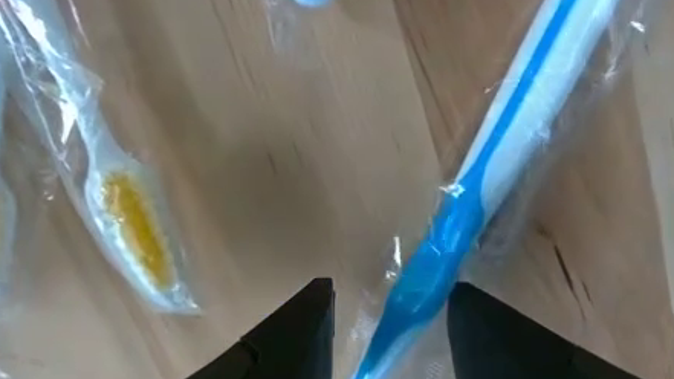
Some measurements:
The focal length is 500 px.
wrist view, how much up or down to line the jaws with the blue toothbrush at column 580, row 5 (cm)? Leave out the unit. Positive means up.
6.3
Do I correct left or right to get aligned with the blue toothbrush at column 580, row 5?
right
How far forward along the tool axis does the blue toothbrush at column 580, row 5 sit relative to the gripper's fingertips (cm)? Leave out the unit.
1.1
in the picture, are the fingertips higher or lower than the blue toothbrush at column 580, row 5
lower
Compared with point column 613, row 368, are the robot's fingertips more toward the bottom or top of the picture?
top
